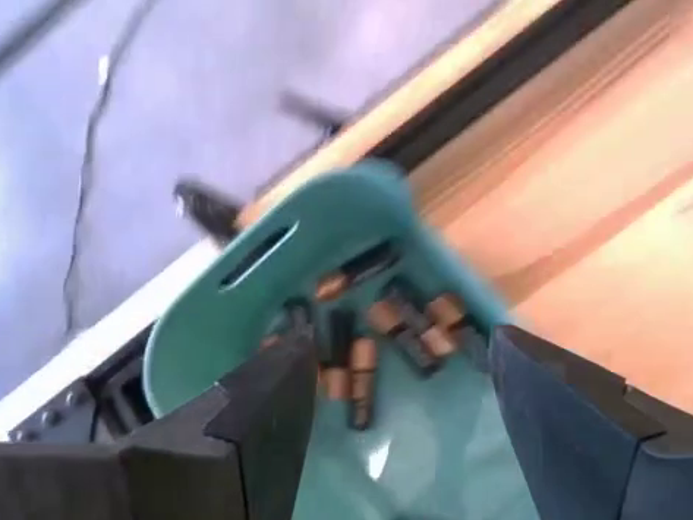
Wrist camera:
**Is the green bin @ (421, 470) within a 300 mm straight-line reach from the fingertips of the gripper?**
Yes

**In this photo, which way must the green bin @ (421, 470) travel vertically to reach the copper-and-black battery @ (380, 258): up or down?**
Up

